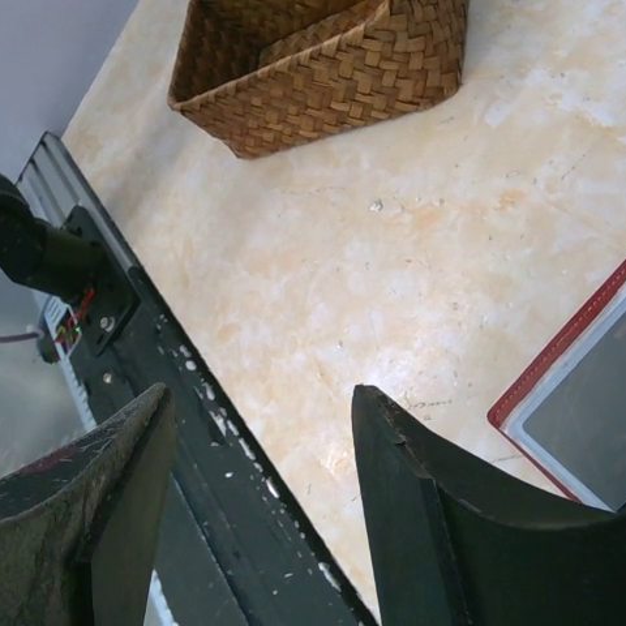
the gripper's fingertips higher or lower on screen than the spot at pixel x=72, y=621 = higher
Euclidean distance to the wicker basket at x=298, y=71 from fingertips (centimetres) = 24.7
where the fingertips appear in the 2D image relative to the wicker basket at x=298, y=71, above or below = below
